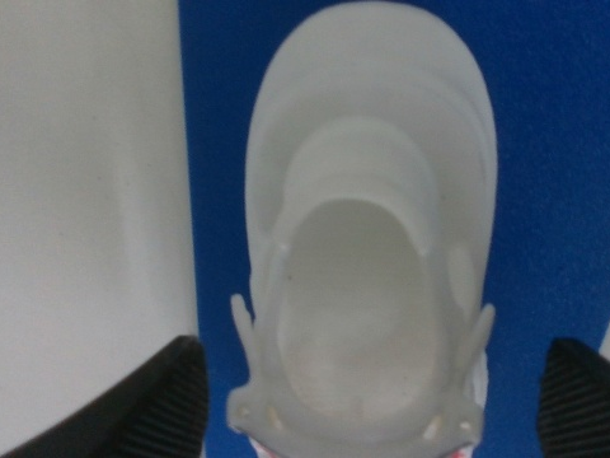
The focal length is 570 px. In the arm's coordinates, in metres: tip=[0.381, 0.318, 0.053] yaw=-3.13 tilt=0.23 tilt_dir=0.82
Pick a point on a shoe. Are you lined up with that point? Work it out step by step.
Shoe: pixel (371, 229)
Going straight down, the gripper lands at: (387, 291)
Gap right in the image ≈ -0.005 m
Gap up in the image ≈ 0.018 m
Image right, in the arm's axes = (cos(yaw), sin(yaw)) = (cos(-3.13), sin(-3.13)) = (-1.000, -0.012)
Image up, in the arm's axes = (-sin(yaw), cos(yaw)) = (0.012, -1.000)
Move = gap right × image right + gap up × image up = -0.005 × (-1.000, -0.012) + 0.018 × (0.012, -1.000) = (0.005, -0.018) m
Target = tip + move = (0.381, 0.318) + (0.005, -0.018) = (0.386, 0.300) m
Length of the move = √(0.005² + (-0.018)²) = 0.019 m
Lined up (within 0.02 m)? 0.019 < 0.02, so yes
